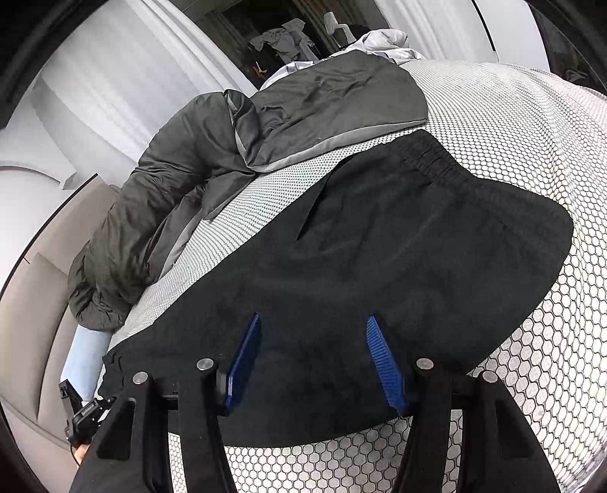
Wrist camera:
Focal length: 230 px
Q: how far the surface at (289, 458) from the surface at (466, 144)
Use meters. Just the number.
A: 0.392
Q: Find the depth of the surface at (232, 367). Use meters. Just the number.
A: 0.075
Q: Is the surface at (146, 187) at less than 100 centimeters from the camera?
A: yes
